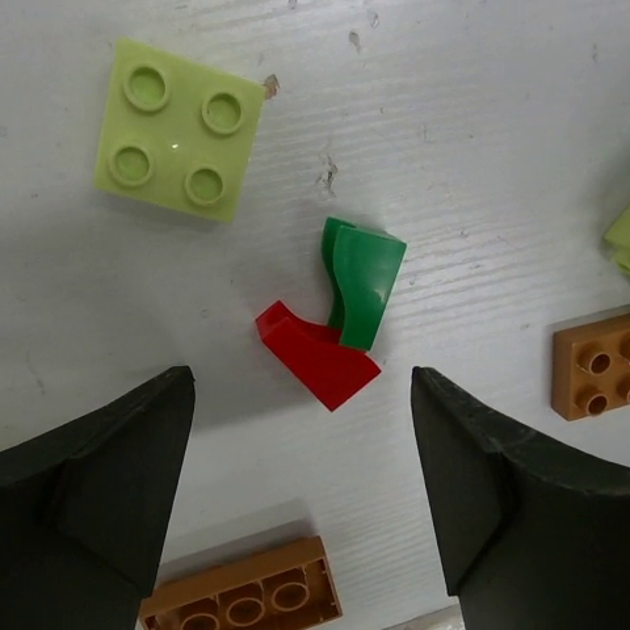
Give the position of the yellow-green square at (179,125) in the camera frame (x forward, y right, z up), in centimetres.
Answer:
[11.0, -3.0, 4.2]
